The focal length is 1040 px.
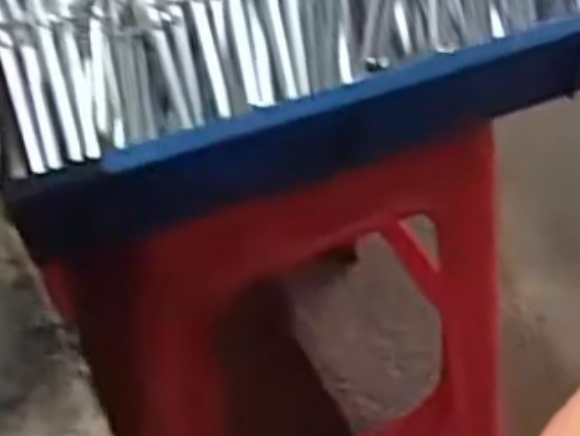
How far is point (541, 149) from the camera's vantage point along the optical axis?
3.527 feet

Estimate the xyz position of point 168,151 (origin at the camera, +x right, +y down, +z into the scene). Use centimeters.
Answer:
(-6.0, -3.3, 51.6)

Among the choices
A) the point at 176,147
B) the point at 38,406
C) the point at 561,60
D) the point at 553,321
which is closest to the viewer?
the point at 38,406

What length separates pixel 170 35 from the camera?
0.549 meters

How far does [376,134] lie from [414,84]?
4.6 centimetres

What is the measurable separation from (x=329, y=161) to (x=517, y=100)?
0.404 ft

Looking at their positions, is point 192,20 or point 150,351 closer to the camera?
point 192,20

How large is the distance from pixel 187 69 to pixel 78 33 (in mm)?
60

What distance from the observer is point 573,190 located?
1120 mm

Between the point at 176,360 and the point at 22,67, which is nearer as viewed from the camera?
the point at 22,67

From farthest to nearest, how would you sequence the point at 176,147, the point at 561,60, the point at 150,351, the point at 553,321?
the point at 553,321 → the point at 150,351 → the point at 561,60 → the point at 176,147

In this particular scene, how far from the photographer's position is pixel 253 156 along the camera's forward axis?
1.809 feet

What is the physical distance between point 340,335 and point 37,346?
0.725 metres

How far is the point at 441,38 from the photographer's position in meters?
0.586

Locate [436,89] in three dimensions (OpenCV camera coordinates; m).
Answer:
(0.081, -0.071, 0.565)

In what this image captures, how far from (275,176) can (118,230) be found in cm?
9.1

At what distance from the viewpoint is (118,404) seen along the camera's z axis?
0.867m

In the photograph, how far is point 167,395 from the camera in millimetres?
883

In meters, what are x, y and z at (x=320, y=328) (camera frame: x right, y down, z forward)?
(0.031, 0.110, 1.048)

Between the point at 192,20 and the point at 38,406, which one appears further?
the point at 192,20

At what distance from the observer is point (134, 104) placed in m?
0.557

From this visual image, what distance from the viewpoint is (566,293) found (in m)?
1.034

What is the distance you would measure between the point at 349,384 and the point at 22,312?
0.710 m
